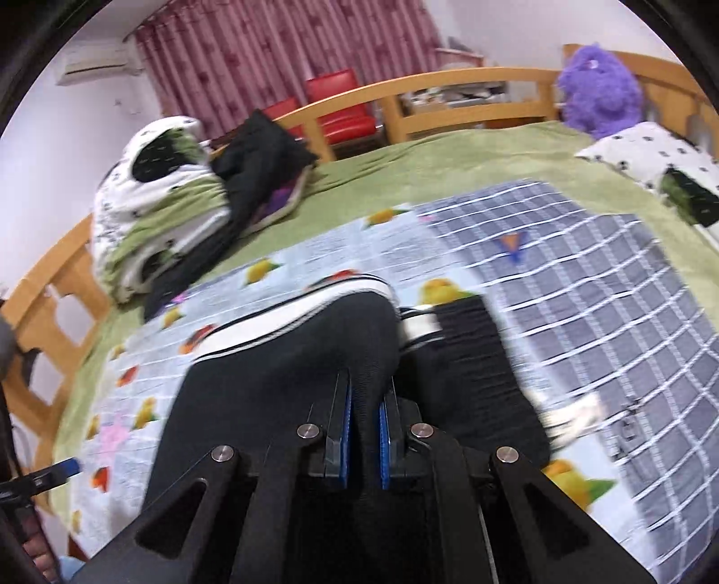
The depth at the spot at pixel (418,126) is 0.817 meters.
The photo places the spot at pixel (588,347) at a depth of 0.200 meters.
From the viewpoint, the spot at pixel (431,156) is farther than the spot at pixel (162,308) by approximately 0.130 meters.
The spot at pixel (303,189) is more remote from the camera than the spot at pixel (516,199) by 0.345 meters.
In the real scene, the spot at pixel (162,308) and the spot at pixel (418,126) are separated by 0.973 meters, point to point.
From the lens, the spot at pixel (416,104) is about 1.284 meters away.
